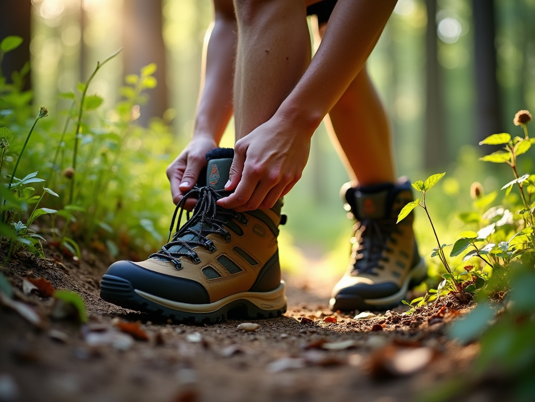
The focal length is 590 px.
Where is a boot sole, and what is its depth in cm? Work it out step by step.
Location: (195, 312)
Opposite edges: (101, 296), (285, 309)
Size in the image = sqrt((285 - 101)^2 + (309 - 296)^2) = 184 px
Physical size: about 27.1 cm
Depth = focal length * physical size / size in the image = 590 * 27.1 / 184 = 86.9 cm
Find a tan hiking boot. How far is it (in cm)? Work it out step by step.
Location: (208, 261)
Opposite edges: (118, 304), (285, 218)
Size in the image = sqrt((285 - 118)^2 + (304 - 218)^2) = 188 px
Physical size: about 29.0 cm
Depth = focal length * physical size / size in the image = 590 * 29.0 / 188 = 91.0 cm
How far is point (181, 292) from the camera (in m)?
0.85
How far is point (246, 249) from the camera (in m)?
0.94
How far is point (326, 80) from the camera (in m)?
0.87
